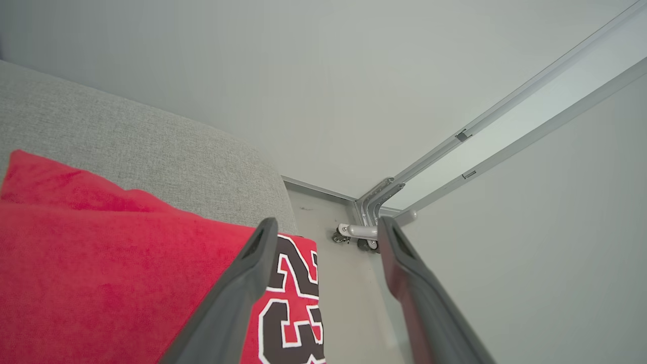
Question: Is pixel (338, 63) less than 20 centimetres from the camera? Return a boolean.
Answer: False

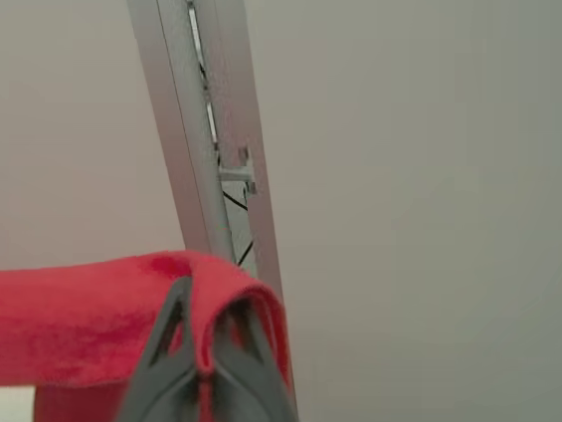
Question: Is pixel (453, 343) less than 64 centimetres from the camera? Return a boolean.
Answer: True

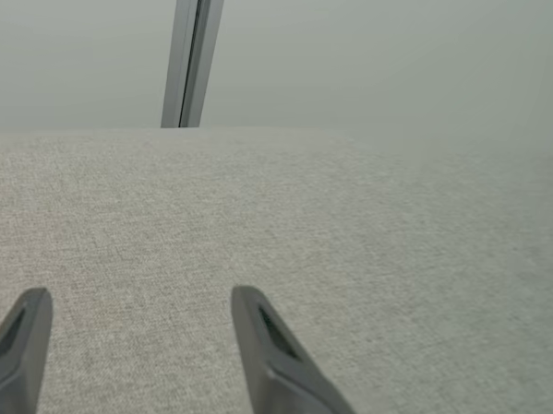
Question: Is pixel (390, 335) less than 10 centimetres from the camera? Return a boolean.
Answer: False

